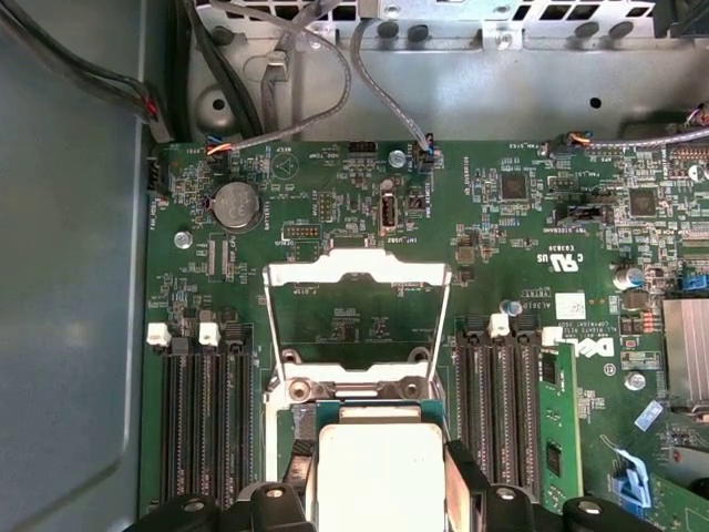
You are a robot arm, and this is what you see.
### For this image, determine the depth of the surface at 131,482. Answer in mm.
Maybe 178mm.

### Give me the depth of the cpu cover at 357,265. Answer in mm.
Close to 140mm.

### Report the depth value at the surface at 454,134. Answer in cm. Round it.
21cm from the camera.

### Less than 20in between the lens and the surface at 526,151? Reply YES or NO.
YES

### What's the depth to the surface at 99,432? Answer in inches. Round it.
It's roughly 6in from the lens.

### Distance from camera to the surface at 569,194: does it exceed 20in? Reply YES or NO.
NO

